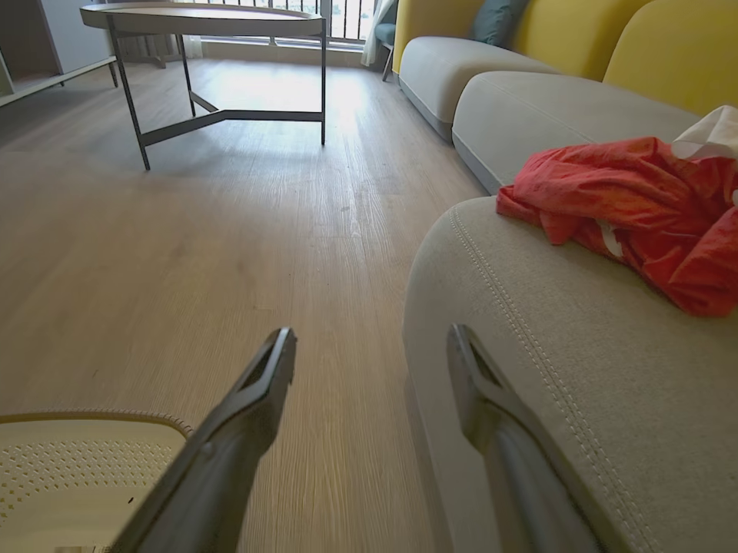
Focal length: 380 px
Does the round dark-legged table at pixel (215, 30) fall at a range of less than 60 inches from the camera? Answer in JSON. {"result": true}
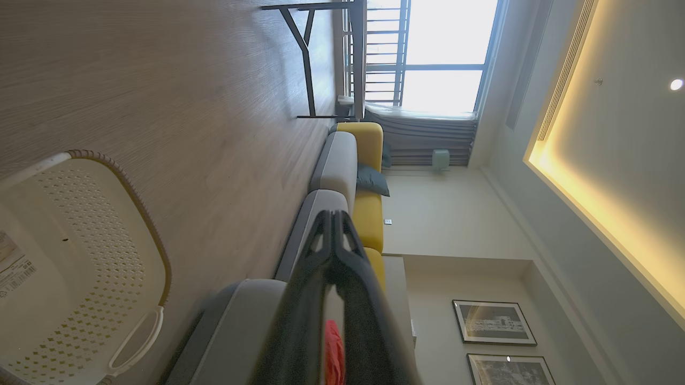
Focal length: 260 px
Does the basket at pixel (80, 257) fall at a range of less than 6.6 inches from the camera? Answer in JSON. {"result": false}
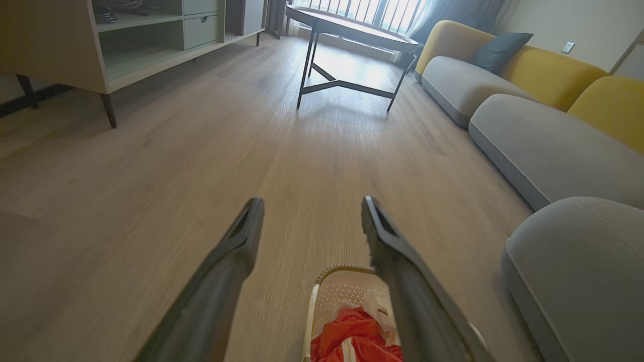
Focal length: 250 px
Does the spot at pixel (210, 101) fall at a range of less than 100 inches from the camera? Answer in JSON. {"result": true}
